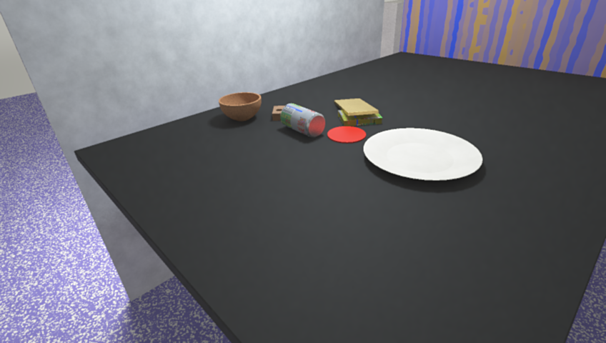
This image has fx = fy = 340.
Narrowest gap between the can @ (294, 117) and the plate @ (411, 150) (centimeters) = 13.2 centimetres
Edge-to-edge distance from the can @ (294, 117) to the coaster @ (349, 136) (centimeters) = 1.5 centimetres
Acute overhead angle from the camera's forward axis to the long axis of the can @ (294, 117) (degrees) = 38 degrees
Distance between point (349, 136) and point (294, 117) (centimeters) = 15.6 centimetres
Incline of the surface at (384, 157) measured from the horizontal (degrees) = 17 degrees
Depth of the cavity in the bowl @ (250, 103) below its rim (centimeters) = 6.0 centimetres
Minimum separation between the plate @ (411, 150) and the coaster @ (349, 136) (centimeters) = 3.4 centimetres
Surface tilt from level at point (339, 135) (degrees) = 0 degrees
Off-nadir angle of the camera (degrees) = 60 degrees
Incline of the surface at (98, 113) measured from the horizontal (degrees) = 90 degrees
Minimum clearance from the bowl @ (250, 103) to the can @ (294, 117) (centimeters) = 9.1 centimetres
